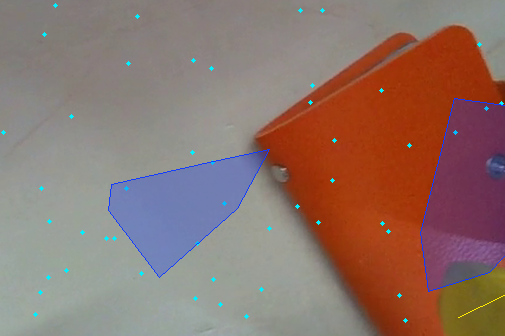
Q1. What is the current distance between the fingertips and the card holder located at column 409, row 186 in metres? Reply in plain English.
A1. Approximately 0.088 m.

